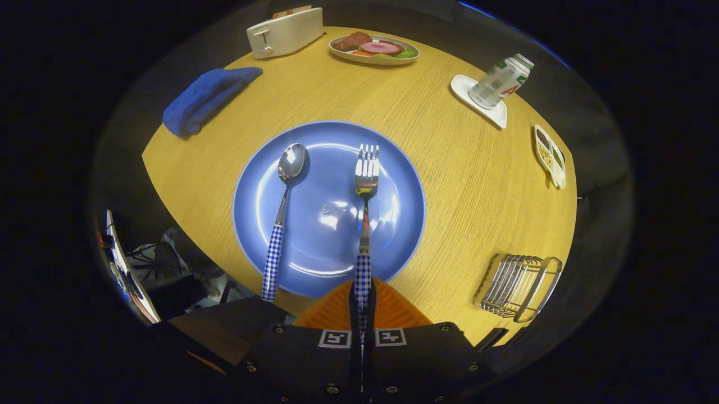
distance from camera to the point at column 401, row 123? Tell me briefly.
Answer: About 23.2cm.
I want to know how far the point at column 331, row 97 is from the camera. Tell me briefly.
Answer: It's 22.9cm away.
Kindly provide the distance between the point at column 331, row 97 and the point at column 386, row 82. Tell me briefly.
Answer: approx 10.4cm
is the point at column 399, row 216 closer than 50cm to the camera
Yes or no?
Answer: yes
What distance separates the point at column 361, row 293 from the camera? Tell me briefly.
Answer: 12.0cm.
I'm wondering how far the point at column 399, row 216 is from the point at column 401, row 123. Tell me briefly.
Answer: Straight line: 15.3cm.
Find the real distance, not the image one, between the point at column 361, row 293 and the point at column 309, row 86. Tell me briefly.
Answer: I'd say 33.5cm.
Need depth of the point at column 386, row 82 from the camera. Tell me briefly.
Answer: Looks like 24.0cm.
